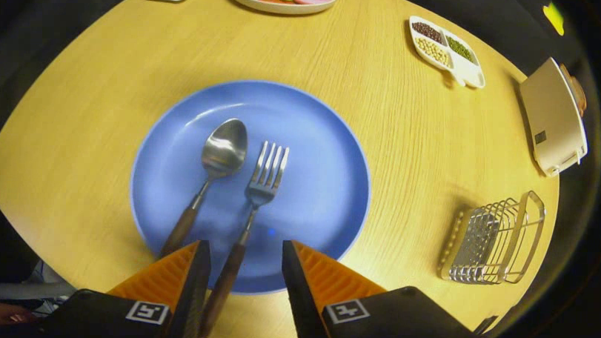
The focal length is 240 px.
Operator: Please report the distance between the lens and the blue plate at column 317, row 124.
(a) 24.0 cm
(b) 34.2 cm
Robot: (a)
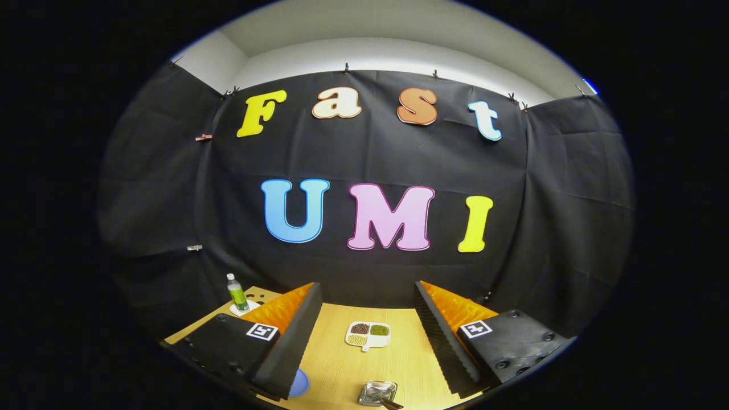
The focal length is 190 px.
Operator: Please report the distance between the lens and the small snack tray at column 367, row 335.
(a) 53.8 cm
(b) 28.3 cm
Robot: (a)
